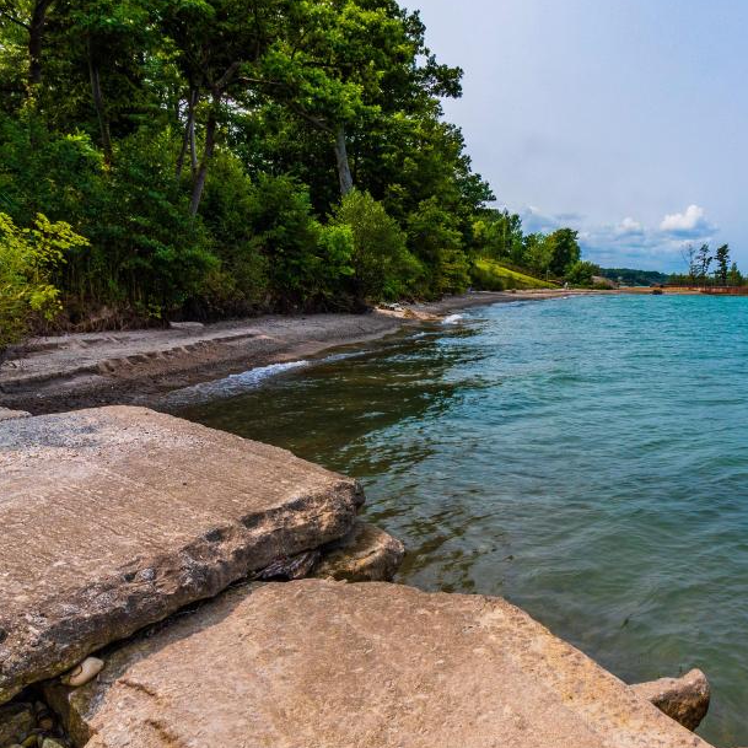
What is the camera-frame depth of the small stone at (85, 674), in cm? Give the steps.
Edges: (67, 686), (101, 658)
Actual size parallel to the image plane ≈ 22.0 cm
Size in pixels = √((101 - 67)² + (686 - 658)²) = 44 px
Focal length ≈ 560 px
Distance from the camera = focal length · actual size / size in pixels = 560 · 22.0 / 44 = 280.0 cm
